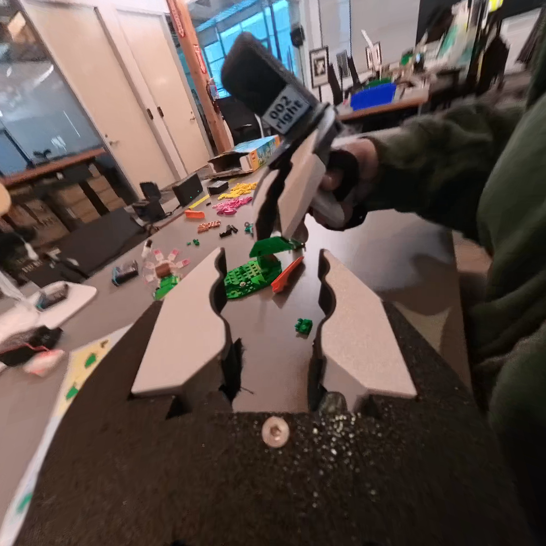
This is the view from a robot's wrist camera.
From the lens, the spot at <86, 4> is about 10 ft away.
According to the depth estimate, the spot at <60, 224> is 11 ft from the camera.
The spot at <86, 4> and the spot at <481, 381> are 18 ft apart.
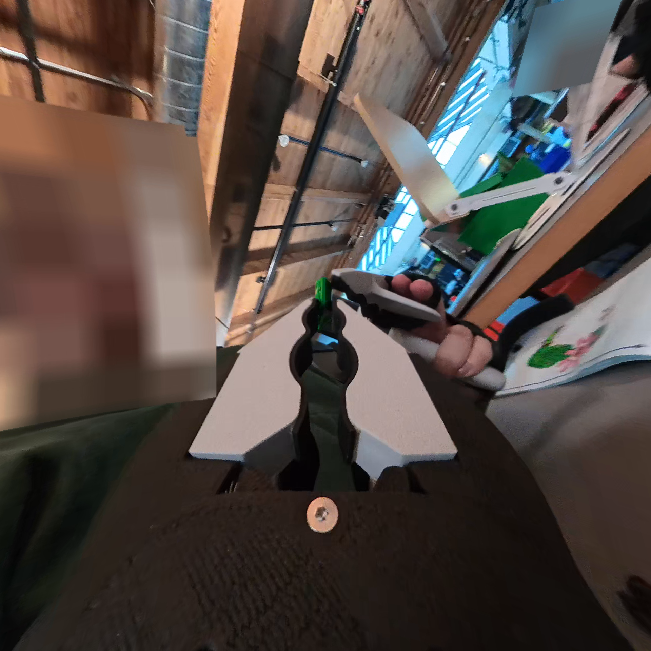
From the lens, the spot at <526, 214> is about 2 ft away.
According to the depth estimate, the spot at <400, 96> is 15 ft from the camera.
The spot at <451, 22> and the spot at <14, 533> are 22 ft apart.
